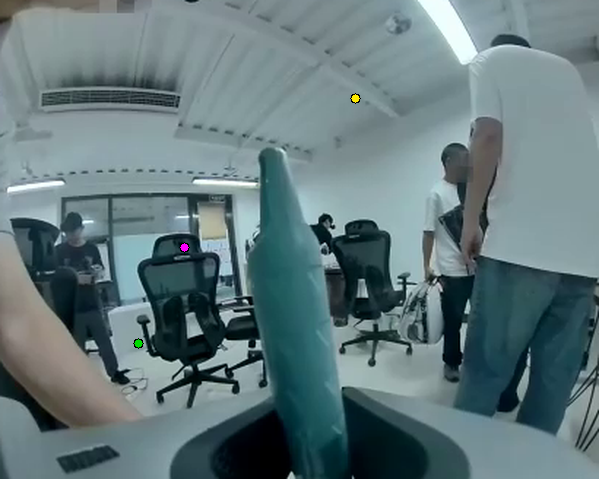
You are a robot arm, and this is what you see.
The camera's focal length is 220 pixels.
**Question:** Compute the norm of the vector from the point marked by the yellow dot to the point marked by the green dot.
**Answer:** The Euclidean distance from the point marked by the yellow dot to the point marked by the green dot measures 4.16 m.

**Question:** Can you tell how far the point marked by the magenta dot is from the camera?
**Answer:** The camera is separated from the point marked by the magenta dot by 1.34 m.

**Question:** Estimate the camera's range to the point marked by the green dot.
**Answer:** The range from the camera to the point marked by the green dot is 2.35 m.

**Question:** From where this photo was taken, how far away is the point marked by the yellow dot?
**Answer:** From where the picture was taken, the point marked by the yellow dot is about 2.57 m away.

